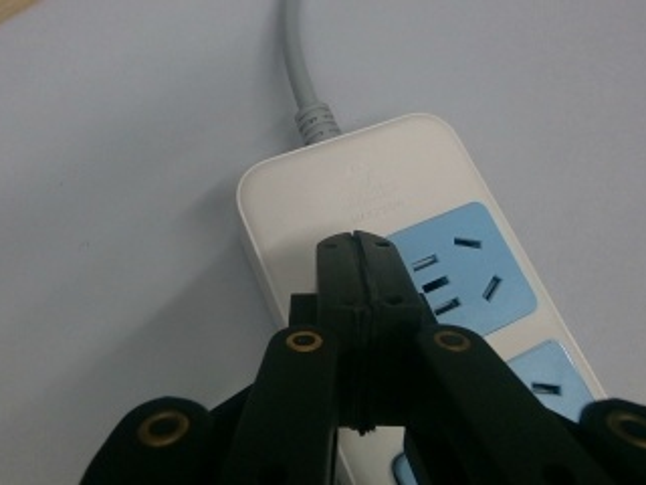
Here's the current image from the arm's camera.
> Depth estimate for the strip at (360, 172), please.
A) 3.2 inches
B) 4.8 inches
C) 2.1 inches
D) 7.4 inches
B
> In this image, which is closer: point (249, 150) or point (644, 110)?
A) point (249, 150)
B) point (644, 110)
A
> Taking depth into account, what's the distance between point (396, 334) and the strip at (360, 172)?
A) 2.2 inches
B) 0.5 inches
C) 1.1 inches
A
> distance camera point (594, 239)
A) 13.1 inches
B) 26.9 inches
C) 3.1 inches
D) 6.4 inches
D
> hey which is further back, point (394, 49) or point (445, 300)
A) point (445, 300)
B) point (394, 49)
B
